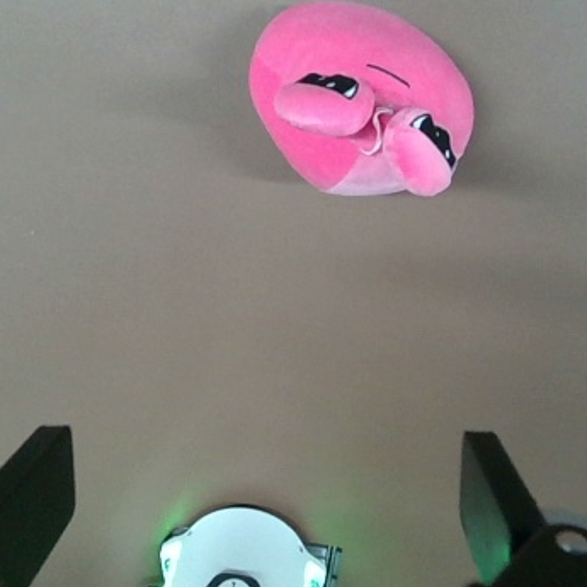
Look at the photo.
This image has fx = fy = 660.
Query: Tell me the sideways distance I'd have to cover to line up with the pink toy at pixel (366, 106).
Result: Around 4.6cm right.
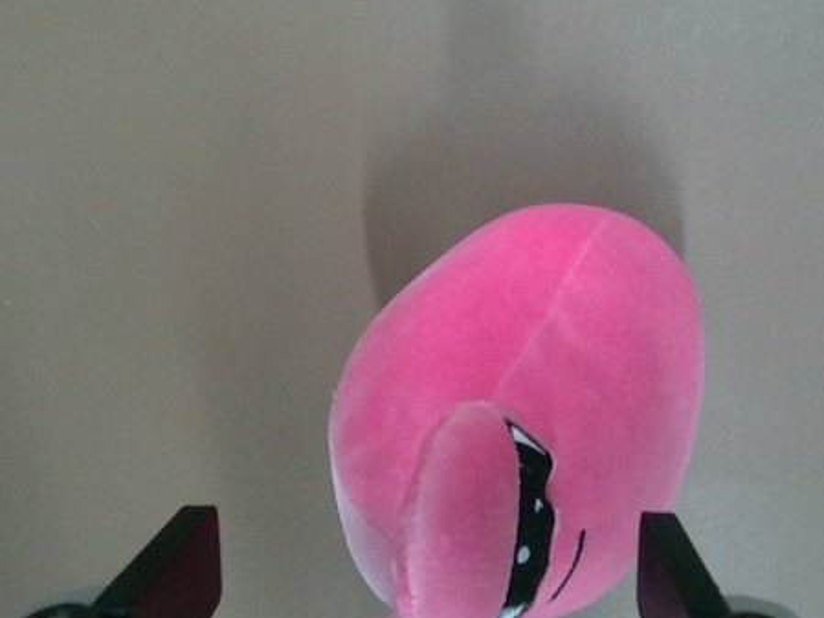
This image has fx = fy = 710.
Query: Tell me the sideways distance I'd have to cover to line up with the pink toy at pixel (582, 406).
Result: Around 4.4cm right.
